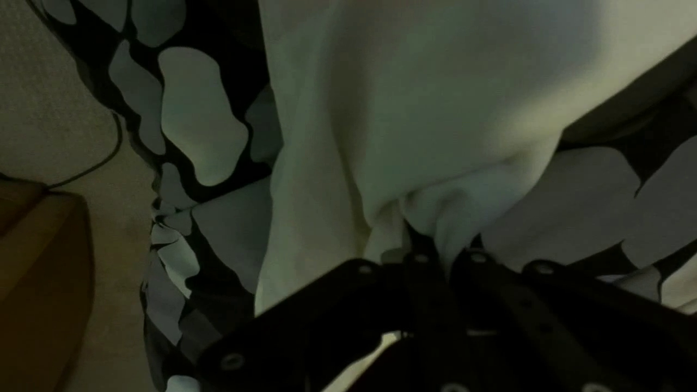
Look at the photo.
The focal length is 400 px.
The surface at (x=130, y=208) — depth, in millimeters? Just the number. 1084
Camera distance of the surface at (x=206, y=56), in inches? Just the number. 8.6
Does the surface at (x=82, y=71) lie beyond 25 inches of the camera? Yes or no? no
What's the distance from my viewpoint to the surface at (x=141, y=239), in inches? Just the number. 44.8
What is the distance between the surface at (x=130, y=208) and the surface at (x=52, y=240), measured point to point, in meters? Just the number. 0.208
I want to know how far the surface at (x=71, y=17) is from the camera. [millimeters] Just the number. 320
